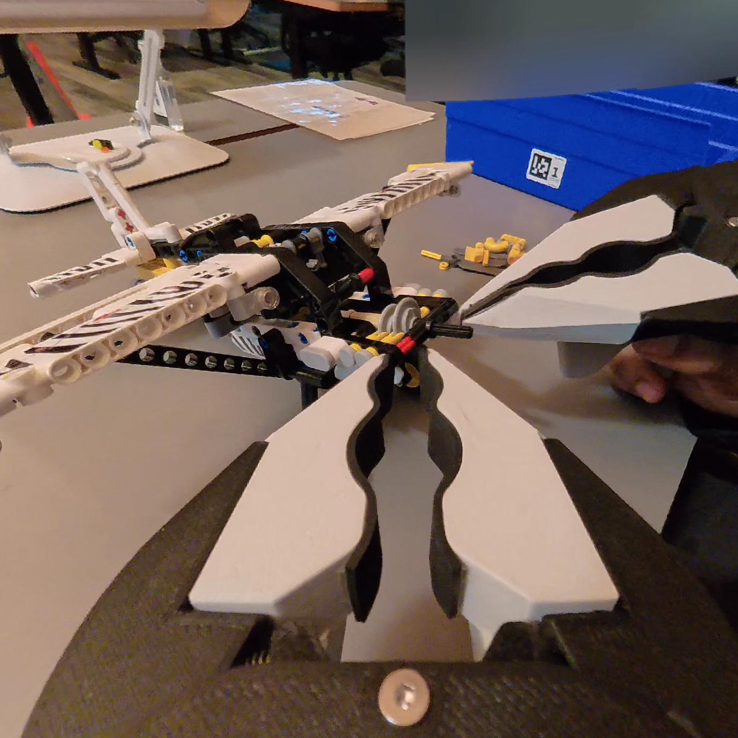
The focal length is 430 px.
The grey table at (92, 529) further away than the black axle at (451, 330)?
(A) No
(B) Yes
B
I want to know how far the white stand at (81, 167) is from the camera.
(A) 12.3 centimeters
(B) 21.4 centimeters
B
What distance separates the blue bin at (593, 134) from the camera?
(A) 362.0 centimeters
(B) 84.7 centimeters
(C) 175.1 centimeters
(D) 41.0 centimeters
D
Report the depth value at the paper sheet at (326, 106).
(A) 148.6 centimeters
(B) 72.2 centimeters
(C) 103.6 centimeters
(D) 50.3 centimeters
B
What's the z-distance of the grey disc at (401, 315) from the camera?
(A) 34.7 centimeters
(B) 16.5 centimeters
B
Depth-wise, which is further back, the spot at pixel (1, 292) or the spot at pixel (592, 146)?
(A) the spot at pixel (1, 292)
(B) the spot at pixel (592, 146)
B
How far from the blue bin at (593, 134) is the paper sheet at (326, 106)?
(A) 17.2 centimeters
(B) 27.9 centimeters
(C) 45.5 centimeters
C
